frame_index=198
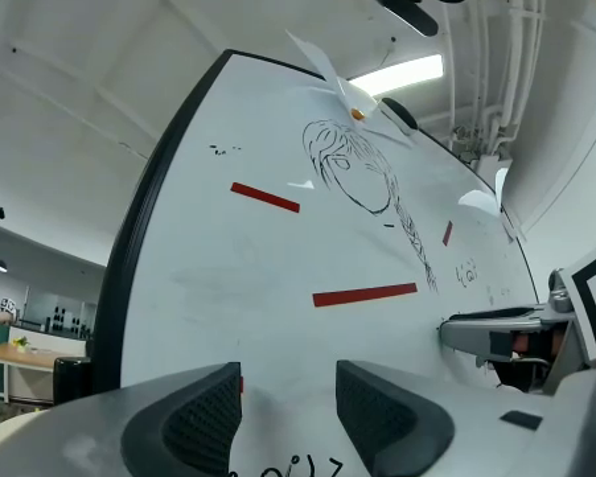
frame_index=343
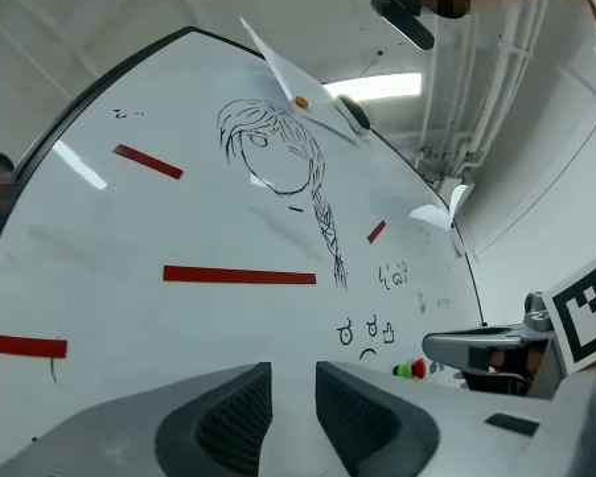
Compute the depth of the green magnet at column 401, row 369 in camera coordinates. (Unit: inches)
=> 7.5
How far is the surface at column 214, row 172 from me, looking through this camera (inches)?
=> 6.8
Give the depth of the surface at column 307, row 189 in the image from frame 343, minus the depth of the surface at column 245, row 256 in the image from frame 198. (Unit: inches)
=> 3.8
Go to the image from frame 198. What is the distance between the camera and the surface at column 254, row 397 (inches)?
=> 3.8
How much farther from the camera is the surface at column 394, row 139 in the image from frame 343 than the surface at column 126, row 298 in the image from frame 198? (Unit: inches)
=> 92.7
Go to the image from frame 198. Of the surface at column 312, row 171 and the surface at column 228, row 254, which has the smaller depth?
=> surface at column 228, row 254
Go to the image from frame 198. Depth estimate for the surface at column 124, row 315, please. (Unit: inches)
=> 3.6
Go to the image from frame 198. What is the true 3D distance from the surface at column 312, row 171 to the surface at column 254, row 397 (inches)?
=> 8.5
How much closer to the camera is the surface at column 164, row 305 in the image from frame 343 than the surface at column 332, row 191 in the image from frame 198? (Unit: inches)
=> 4.3
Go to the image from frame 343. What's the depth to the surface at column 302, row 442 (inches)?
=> 4.2
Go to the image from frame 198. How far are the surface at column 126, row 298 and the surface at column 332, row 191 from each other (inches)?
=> 8.1
